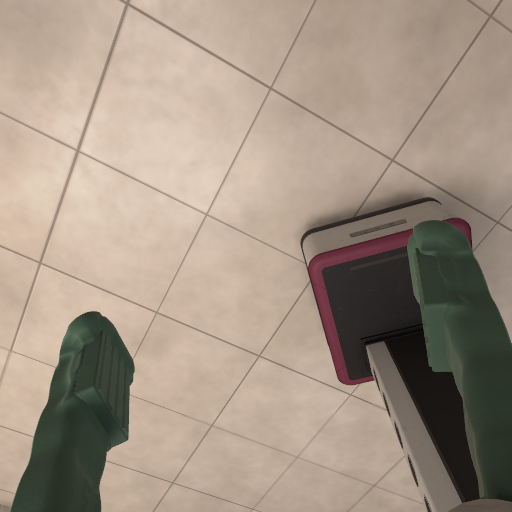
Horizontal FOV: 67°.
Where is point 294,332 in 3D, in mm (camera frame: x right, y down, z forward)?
(129, 256, 1295)

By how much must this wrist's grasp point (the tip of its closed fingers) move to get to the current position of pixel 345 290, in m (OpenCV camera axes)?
(0.218, 0.068, 0.812)

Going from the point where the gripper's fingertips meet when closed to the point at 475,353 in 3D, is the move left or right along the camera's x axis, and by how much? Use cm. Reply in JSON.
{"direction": "right", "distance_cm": 4.2}

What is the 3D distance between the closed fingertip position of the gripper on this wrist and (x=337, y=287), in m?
0.834

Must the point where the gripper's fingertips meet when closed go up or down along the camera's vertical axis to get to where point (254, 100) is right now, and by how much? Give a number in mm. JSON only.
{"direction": "up", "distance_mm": 412}

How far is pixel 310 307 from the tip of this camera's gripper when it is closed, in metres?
1.142

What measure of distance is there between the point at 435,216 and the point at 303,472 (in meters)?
1.219

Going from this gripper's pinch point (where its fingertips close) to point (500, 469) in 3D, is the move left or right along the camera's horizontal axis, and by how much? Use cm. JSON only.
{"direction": "right", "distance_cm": 3.4}

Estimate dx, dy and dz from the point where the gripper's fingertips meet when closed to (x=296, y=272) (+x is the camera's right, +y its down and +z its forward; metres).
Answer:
(0.124, 0.035, 1.063)

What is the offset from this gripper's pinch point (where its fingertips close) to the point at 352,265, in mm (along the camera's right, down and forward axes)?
(227, 6, 782)

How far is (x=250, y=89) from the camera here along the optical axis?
974 millimetres

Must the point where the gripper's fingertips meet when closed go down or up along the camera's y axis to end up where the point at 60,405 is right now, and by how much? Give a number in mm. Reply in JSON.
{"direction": "down", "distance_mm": 22}

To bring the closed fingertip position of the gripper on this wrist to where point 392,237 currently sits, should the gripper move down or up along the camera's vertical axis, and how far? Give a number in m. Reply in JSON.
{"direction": "up", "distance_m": 0.059}

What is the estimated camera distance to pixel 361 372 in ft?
3.470

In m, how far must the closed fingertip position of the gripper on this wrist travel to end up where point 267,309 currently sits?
1.132

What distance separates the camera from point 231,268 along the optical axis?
3.906 ft

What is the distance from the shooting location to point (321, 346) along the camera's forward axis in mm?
1320

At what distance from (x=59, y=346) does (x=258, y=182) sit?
0.881 metres

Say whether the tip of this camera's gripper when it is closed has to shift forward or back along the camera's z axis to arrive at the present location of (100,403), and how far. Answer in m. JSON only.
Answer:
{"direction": "back", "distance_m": 0.031}

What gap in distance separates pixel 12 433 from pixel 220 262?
1109mm
